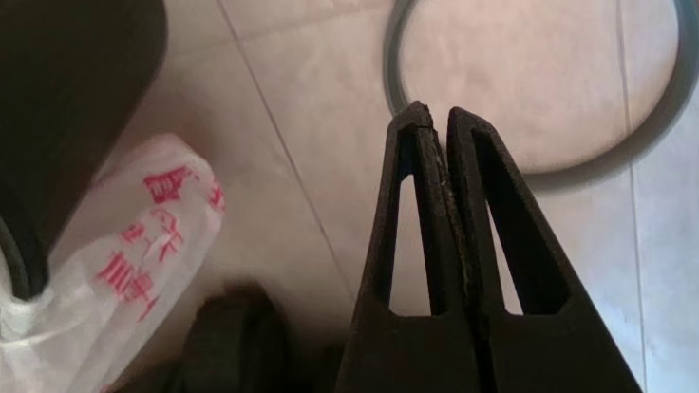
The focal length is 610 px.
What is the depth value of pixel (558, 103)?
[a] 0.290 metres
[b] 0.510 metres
b
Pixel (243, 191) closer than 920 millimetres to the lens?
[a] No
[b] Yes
b
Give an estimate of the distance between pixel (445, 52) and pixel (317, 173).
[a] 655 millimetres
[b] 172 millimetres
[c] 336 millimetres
b
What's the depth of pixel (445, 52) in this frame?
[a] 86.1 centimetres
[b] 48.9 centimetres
b
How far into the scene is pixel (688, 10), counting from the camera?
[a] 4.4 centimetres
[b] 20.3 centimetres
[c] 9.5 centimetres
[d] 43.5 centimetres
d
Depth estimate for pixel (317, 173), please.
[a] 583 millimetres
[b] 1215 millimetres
a
